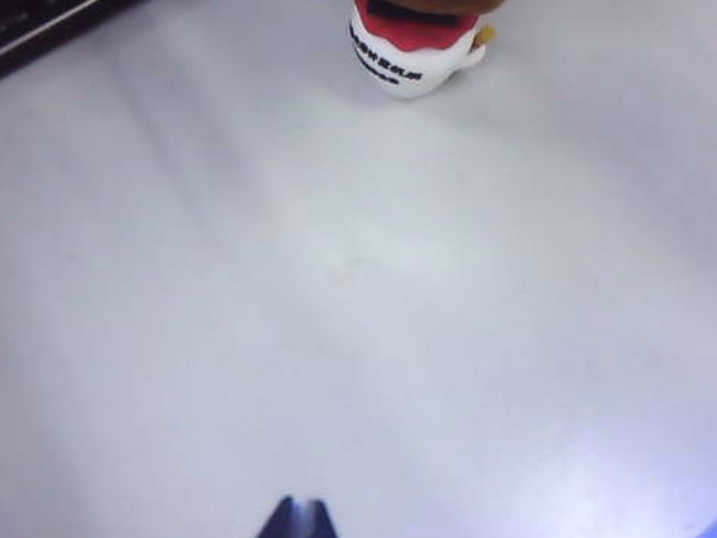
farther-by the spot at pixel (641, 112) vs the spot at pixel (264, 431):
2.5 in
the spot at pixel (47, 150) observed depth:
11.7 in
distance between the spot at pixel (408, 184) and the spot at pixel (319, 267):
2.2 in
the spot at pixel (634, 319) distance from viewpoint:
10.7 in
